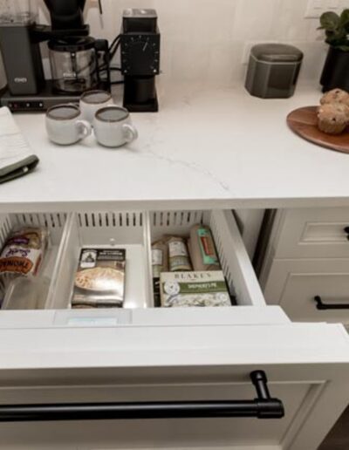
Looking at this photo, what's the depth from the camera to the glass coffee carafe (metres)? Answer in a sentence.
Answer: The scene depth at the glass coffee carafe is 1.33 metres.
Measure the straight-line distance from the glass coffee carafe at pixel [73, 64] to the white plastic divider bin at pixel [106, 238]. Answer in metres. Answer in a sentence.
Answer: The distance of the glass coffee carafe at pixel [73, 64] from the white plastic divider bin at pixel [106, 238] is about 0.48 metres.
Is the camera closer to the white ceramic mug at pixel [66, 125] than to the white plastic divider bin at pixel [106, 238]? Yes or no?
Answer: yes
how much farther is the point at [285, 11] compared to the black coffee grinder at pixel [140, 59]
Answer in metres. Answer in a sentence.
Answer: Depth-wise, the point at [285, 11] exceeds the black coffee grinder at pixel [140, 59] by 0.22 metres.
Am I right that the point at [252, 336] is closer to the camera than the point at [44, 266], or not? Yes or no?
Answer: yes
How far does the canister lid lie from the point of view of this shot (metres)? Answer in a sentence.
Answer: The camera sees the canister lid at a depth of 1.47 metres.
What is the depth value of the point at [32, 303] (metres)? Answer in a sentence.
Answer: In this image, the depth of the point at [32, 303] is roughly 1.30 metres.
